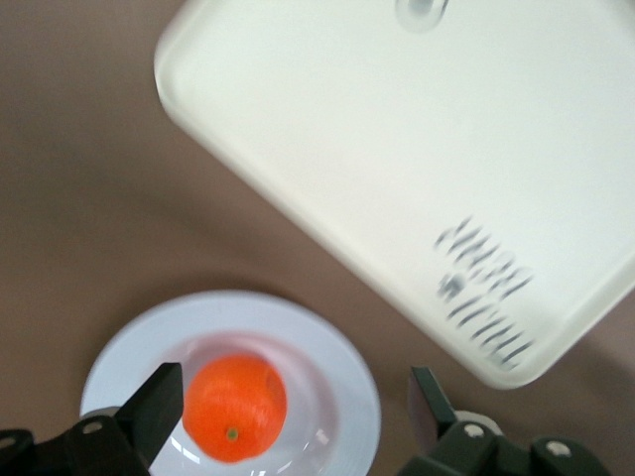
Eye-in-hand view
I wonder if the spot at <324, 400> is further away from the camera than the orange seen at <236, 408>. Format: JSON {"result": true}
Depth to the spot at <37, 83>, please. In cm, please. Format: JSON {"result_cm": 25.4}
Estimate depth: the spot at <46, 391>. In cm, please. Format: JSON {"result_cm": 29.8}
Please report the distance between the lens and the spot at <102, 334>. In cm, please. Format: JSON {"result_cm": 29.2}
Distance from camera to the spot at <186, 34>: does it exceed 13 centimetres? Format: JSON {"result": true}
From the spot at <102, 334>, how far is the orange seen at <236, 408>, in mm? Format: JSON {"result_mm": 129}
